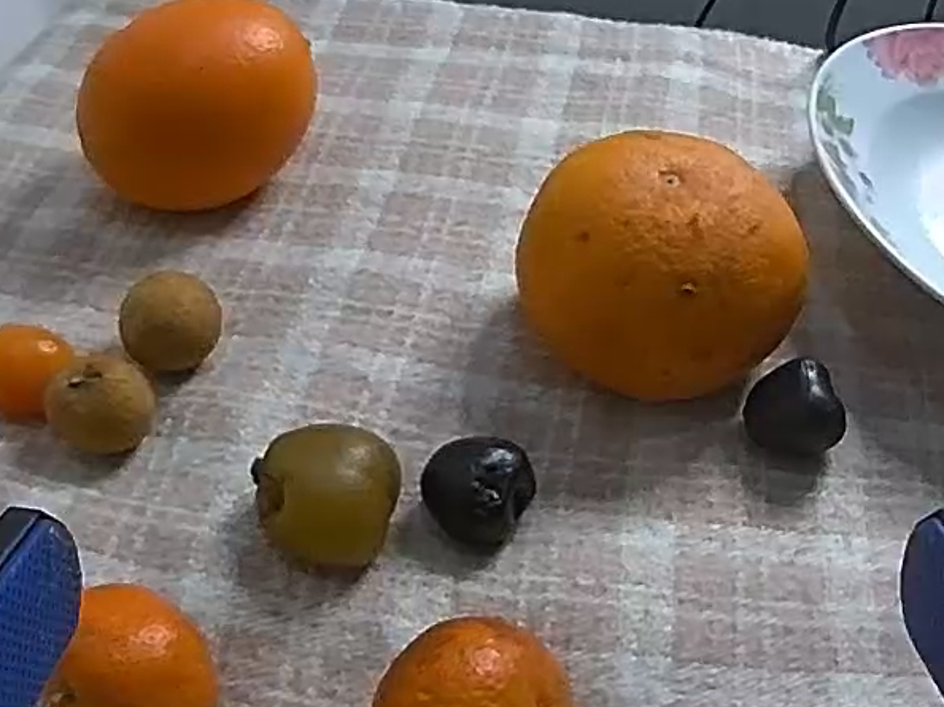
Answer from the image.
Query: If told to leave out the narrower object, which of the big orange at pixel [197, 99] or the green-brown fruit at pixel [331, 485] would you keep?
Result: the big orange
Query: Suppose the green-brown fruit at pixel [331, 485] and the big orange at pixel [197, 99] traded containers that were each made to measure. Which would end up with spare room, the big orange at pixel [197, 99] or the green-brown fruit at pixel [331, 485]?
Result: the green-brown fruit
